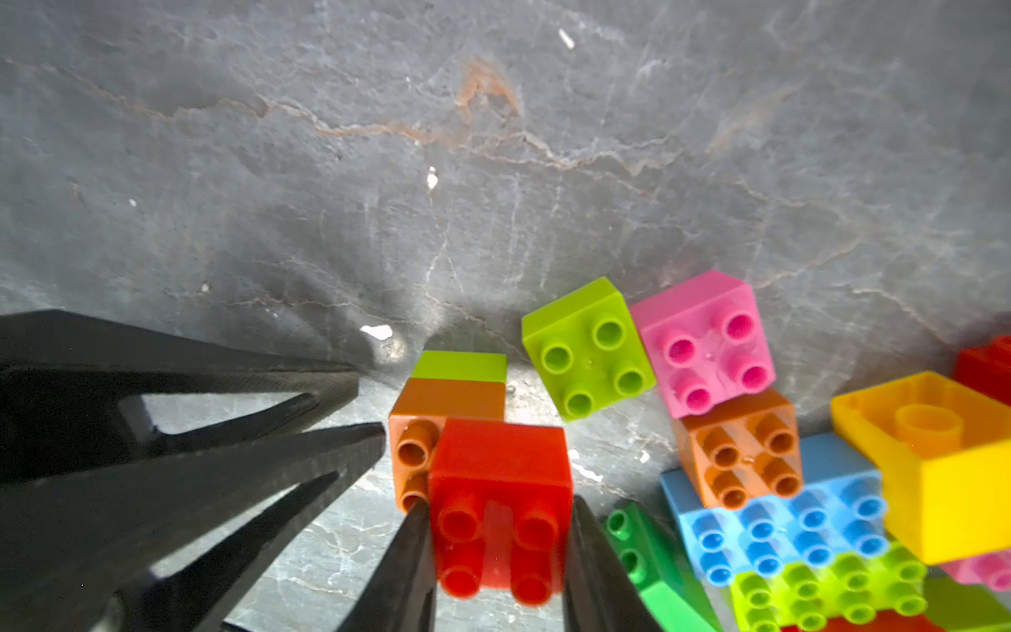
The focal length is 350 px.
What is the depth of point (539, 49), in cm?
10.0
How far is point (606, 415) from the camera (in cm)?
13.6
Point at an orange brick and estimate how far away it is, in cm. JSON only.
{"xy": [739, 444], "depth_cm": 11.4}
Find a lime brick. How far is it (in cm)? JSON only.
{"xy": [440, 365], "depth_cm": 11.9}
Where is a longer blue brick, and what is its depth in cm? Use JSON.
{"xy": [777, 532], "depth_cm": 12.3}
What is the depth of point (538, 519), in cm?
7.4
